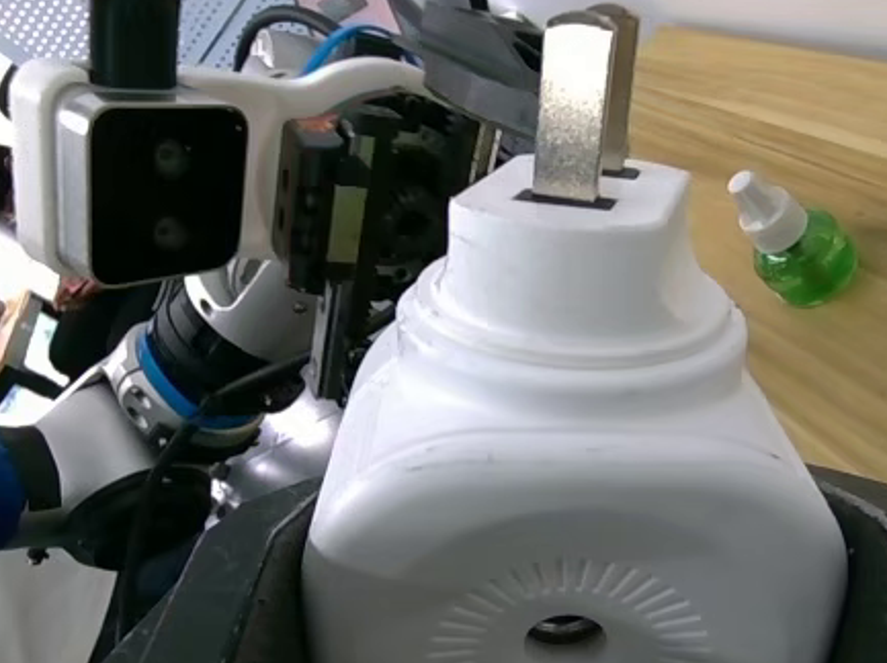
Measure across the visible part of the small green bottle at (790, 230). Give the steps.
Physical span ≈ 3.8 cm
Opposite edges: (754, 267), (812, 209)
Span in the image = sqrt((812 - 754)^2 + (267 - 209)^2) = 82 px
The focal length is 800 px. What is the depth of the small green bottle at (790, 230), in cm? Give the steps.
Distance from the camera = focal length * physical span / span in the image = 800 * 3.8 / 82 = 37.1 cm
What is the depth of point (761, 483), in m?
0.072
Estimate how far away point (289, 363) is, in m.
0.324
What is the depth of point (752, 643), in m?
0.081
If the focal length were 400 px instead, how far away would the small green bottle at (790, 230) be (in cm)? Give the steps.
Distance from the camera = focal length * physical span / span in the image = 400 * 3.8 / 82 = 18.5 cm
